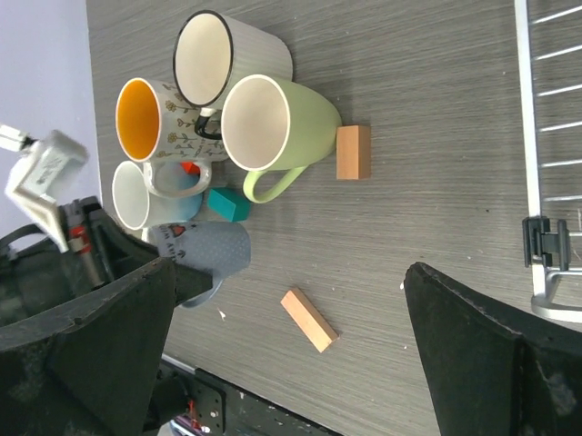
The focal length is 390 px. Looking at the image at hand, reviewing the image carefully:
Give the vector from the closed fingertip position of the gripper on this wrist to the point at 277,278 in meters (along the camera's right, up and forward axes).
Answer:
(-0.015, -0.054, 0.329)

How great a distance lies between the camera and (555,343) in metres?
0.069

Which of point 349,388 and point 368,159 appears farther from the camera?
point 349,388

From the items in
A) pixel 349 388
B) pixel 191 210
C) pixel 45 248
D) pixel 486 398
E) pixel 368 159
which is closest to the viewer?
pixel 486 398

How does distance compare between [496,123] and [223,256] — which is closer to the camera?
[496,123]

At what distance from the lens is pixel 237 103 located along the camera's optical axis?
1.185 feet

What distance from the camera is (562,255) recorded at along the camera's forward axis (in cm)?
22.7

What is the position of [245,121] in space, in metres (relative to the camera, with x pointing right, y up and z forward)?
(-0.043, 0.092, 0.374)

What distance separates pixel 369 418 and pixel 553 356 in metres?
0.408

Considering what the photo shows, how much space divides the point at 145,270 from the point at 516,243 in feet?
0.963

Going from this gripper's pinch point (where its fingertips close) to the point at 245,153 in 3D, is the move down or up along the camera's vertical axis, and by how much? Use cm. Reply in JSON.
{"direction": "up", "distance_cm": 8.0}

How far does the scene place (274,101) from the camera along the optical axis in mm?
386

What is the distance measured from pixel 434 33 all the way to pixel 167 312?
319 mm

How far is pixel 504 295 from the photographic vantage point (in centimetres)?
32.2

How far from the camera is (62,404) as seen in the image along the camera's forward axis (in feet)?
0.255

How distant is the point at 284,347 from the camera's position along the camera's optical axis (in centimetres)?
48.6

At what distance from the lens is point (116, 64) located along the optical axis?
645 mm

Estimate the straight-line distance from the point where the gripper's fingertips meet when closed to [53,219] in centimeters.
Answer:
18.6

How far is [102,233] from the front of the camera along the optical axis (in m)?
0.280

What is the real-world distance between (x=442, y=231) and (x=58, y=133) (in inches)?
12.09

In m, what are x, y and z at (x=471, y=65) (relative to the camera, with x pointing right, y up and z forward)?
(0.148, 0.125, 0.319)

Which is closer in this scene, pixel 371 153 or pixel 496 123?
pixel 496 123

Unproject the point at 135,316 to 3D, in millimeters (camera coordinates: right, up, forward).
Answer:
(-44, -28, 112)

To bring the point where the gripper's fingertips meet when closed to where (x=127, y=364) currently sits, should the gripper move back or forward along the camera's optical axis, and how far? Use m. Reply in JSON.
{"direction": "back", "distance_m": 0.043}

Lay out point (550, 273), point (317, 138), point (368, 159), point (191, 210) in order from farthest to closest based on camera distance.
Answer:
1. point (191, 210)
2. point (368, 159)
3. point (317, 138)
4. point (550, 273)

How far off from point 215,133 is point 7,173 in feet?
1.578

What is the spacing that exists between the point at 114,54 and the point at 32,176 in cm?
48.7
